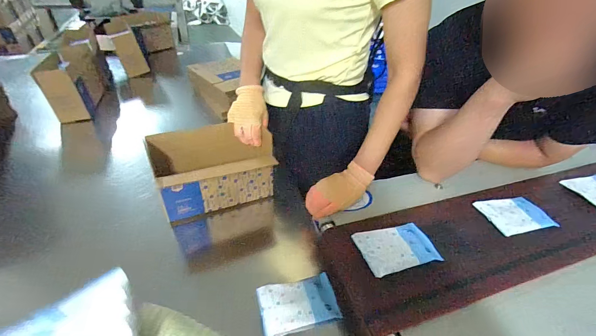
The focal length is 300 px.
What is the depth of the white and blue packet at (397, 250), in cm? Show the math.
Opposite edges: (351, 235), (443, 260)
True size ≈ 16.5 cm
Size in the image = √((443 - 351)² + (260 - 235)²) = 95 px
Distance from the camera = focal length × true size / size in the image = 300 × 16.5 / 95 = 52.1 cm
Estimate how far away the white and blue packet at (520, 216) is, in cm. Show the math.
Opposite edges: (472, 203), (559, 226)
True size ≈ 17.7 cm
Size in the image = √((559 - 472)² + (226 - 203)²) = 90 px
Distance from the camera = focal length × true size / size in the image = 300 × 17.7 / 90 = 59.0 cm
